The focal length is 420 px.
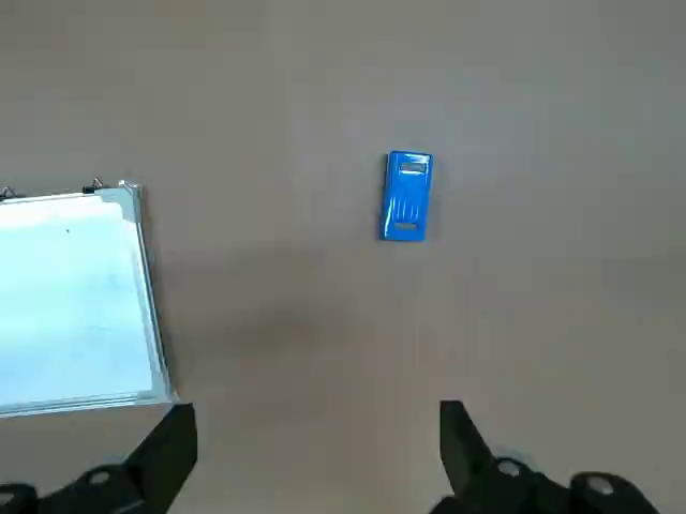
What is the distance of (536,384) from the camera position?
1.906 ft

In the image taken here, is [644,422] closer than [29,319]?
No

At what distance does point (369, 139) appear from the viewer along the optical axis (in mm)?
528

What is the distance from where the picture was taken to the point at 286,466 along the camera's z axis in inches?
23.55

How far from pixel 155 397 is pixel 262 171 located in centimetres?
34.0

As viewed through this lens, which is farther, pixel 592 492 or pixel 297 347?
pixel 297 347

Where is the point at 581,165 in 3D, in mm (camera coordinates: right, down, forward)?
(307, -121, 534)

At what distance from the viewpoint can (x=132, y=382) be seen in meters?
0.563

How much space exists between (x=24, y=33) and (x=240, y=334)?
459 millimetres

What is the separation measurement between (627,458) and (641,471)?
0.030 metres

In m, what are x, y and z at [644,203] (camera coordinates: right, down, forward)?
(0.396, -0.072, 0.542)

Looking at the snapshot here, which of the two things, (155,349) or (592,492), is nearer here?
(592,492)

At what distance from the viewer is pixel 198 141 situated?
1.730 feet

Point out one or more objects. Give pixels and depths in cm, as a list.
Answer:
- eraser (407, 194): 50.9 cm

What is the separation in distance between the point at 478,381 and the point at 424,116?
368mm

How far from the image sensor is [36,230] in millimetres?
532

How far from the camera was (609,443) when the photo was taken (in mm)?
596

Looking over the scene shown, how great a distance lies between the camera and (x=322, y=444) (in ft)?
1.946
